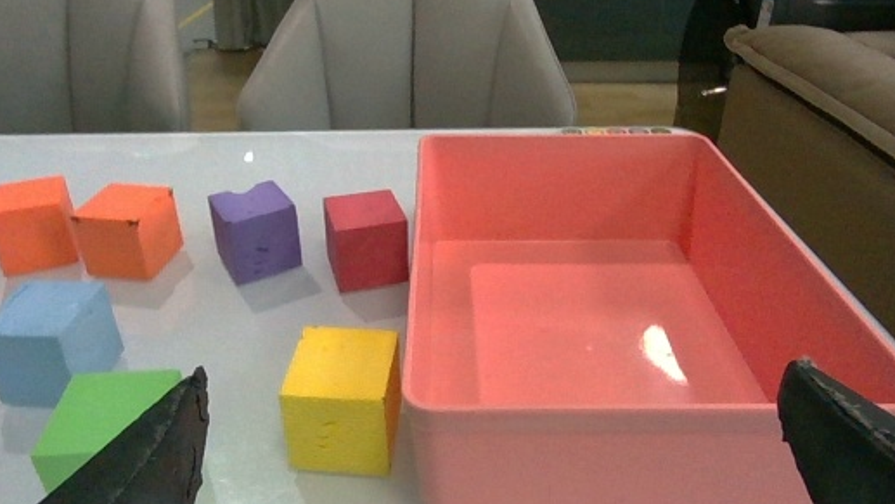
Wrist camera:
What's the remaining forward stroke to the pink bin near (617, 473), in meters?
0.155 meters
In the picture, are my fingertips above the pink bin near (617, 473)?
yes
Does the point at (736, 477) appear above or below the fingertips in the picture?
below
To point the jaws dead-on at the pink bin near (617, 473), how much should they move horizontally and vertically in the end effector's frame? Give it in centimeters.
9.3 centimeters to the right; 20.1 centimeters down
